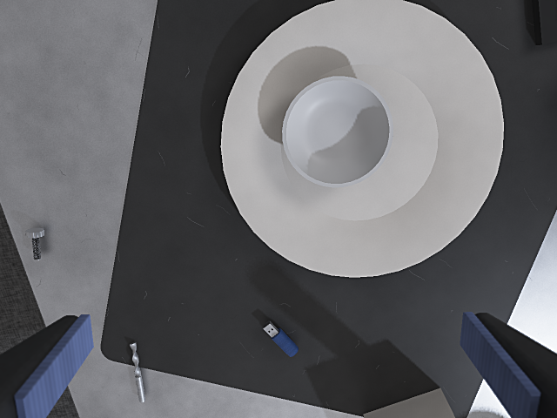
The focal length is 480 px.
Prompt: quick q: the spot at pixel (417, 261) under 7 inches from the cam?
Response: No.

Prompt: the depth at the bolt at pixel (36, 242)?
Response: 410 millimetres.

